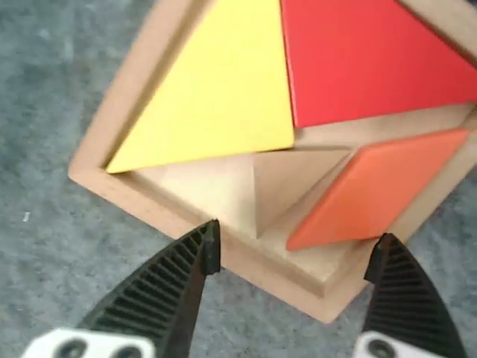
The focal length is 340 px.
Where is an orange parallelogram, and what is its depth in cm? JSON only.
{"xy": [373, 187], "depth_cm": 12.2}
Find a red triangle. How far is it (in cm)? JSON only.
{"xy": [365, 60], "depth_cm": 10.9}
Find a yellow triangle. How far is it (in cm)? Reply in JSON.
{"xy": [224, 98], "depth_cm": 11.5}
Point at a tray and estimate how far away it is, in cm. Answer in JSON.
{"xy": [112, 189], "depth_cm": 12.4}
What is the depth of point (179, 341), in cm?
8.5
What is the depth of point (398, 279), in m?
0.098
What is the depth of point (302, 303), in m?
0.137
